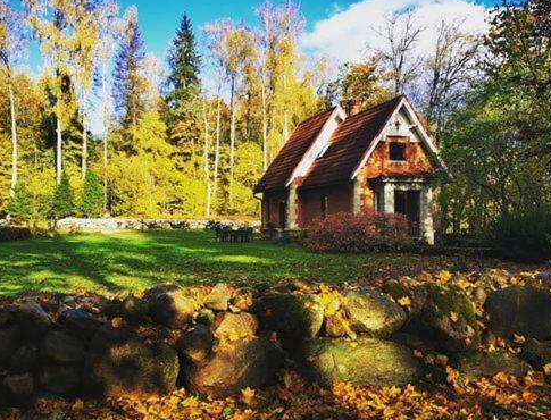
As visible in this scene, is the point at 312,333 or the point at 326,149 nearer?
the point at 312,333

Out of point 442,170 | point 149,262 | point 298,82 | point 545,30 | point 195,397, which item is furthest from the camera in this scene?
point 298,82

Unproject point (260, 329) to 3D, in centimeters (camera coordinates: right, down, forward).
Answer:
(-15, 120, 467)

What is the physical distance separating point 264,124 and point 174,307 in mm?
34744

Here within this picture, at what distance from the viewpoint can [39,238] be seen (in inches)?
858

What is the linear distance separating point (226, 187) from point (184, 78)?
14.0 meters

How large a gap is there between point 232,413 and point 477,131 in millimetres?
14944

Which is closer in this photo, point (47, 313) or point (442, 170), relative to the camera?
point (47, 313)

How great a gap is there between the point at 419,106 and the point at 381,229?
22069 millimetres

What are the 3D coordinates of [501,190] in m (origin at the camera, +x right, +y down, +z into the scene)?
(7.91, -0.70, 16.54)

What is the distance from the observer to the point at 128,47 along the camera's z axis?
4465 cm

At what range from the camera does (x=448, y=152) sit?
18.0m

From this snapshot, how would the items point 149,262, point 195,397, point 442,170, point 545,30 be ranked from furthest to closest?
point 442,170
point 149,262
point 545,30
point 195,397

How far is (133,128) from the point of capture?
133ft

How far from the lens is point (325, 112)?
2587 cm

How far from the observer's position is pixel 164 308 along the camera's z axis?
14.4 ft

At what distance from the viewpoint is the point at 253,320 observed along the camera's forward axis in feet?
15.0

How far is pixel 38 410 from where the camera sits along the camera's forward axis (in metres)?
3.87

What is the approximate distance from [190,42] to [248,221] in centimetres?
2389

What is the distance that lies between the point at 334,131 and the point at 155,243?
11.8 metres

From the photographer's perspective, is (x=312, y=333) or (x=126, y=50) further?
(x=126, y=50)

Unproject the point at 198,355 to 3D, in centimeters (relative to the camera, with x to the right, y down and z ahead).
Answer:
(-70, 133, 424)

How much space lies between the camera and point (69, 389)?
4.06m
